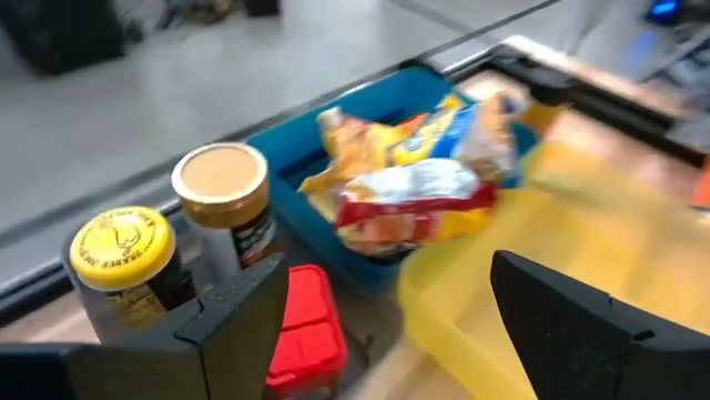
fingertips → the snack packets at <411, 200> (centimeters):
13.0
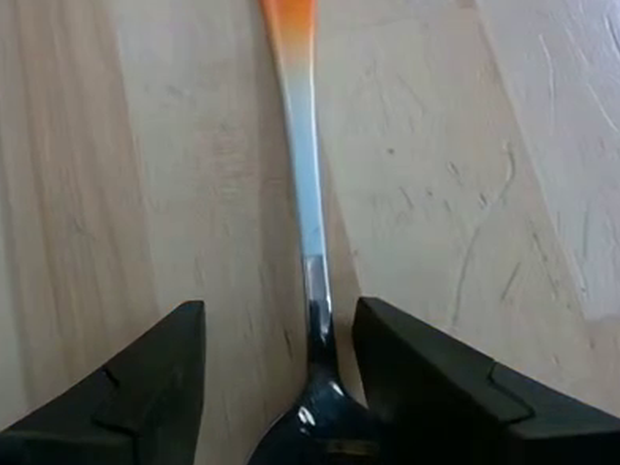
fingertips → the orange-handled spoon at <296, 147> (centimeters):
4.0
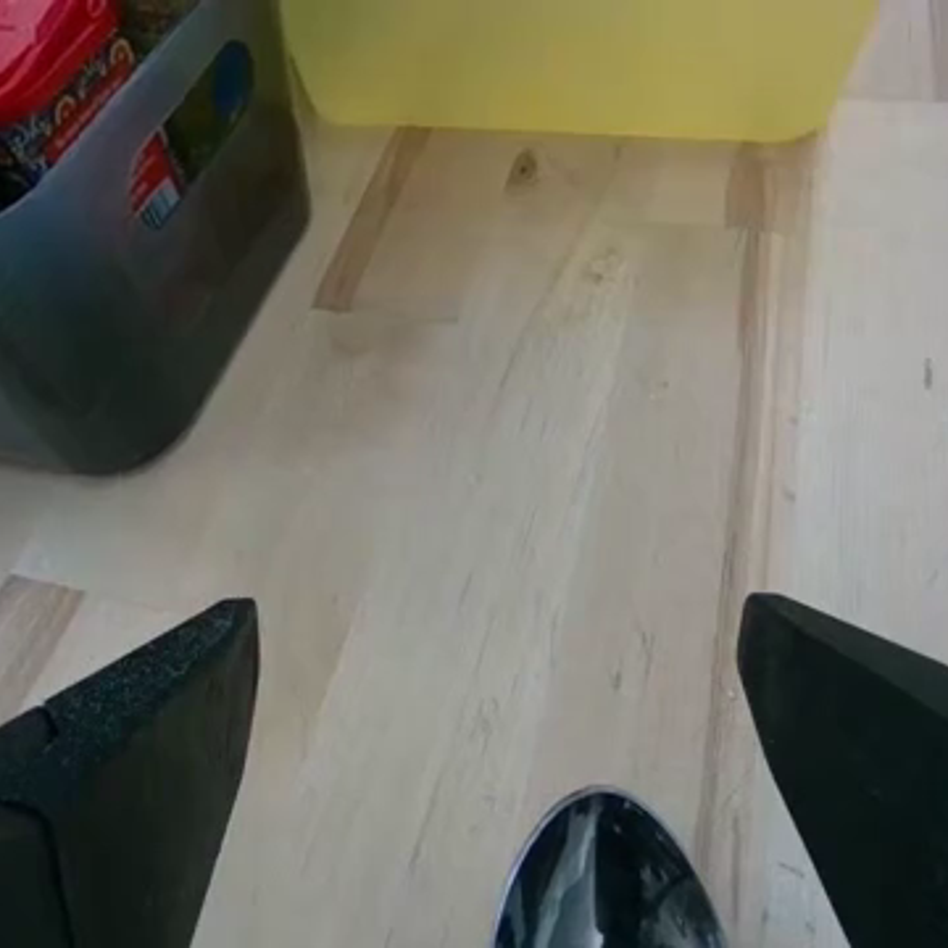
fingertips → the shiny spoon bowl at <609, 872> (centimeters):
4.9
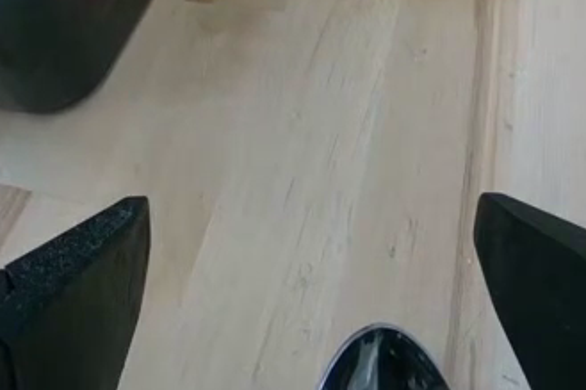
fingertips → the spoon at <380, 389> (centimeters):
4.9
